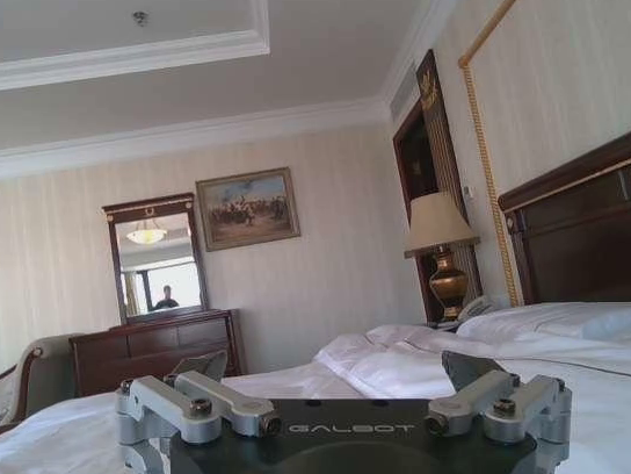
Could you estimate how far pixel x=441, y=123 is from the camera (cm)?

Maybe 284.9 cm.

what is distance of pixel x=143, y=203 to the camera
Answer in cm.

It's 372.5 cm away.

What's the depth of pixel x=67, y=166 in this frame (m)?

It's 3.814 m away.

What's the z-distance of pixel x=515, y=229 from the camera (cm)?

Close to 206.9 cm.

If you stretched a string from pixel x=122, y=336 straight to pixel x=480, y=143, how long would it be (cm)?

It comes to 265.6 cm.

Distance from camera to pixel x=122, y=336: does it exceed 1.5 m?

Yes.

